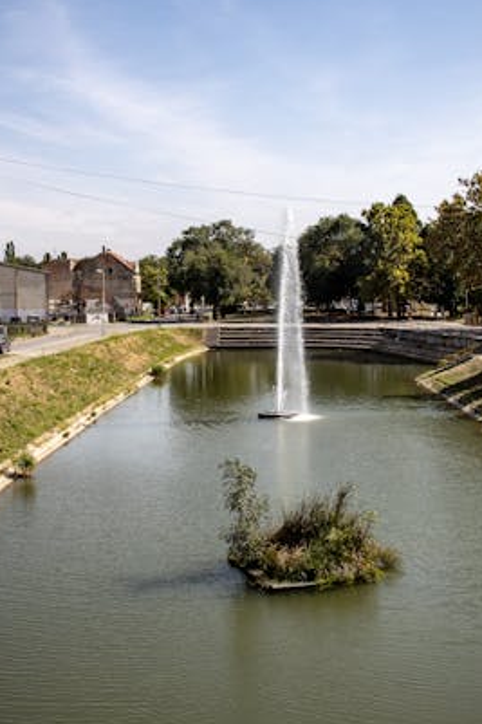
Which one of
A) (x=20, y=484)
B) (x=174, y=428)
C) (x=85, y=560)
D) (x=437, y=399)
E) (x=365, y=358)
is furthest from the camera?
(x=365, y=358)

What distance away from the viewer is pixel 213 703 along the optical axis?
14.3m

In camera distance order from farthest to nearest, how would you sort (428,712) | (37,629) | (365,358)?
(365,358) → (37,629) → (428,712)

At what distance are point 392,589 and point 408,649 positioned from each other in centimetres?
314

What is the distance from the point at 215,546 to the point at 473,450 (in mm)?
15582

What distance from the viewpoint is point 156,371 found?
66365 millimetres

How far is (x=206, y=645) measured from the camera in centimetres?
1640

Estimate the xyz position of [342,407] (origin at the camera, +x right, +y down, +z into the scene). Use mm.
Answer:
(5152, 2287, 47666)

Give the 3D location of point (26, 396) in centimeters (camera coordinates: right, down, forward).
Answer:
(-939, 149, 4136)

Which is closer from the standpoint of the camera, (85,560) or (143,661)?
(143,661)

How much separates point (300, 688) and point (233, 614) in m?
3.37

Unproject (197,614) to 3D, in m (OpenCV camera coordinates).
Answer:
(-0.81, 4.74, 17.85)

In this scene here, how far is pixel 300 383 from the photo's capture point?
56.9 m

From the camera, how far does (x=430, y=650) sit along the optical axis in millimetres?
16011

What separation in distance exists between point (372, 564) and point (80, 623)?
620 centimetres

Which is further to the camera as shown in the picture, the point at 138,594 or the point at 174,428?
the point at 174,428

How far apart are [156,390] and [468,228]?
957 inches

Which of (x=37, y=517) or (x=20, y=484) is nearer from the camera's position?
(x=37, y=517)

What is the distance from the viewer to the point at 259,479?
2912cm

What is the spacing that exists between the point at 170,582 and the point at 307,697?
19.4 feet

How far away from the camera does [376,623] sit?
17345 millimetres

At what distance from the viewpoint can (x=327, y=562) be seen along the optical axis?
767 inches

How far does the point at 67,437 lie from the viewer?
39061 mm
